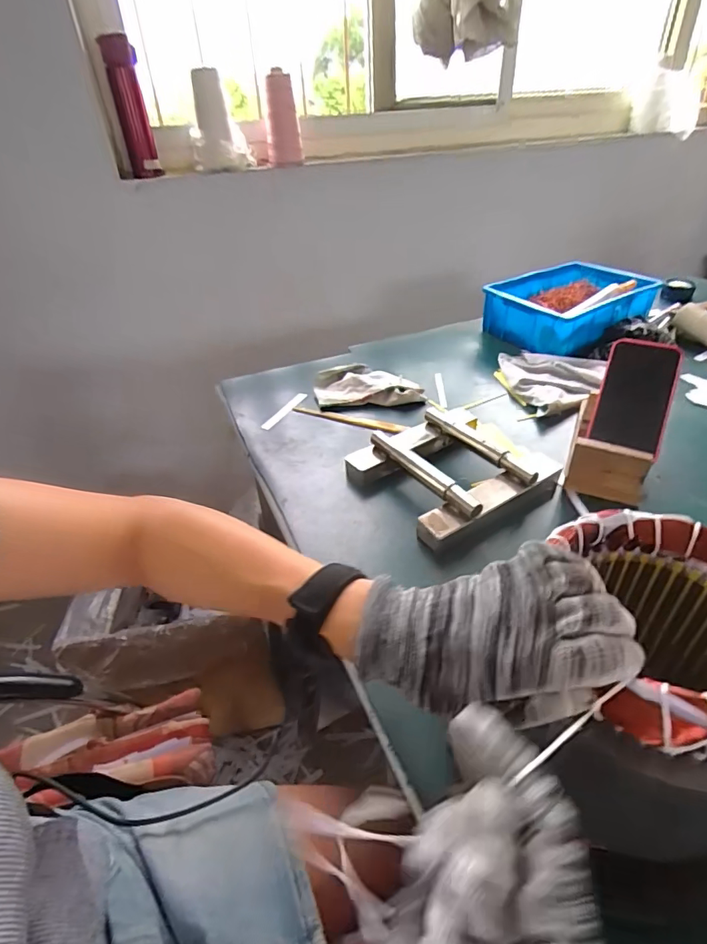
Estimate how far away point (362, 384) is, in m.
0.76
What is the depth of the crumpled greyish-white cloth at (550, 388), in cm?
76.7
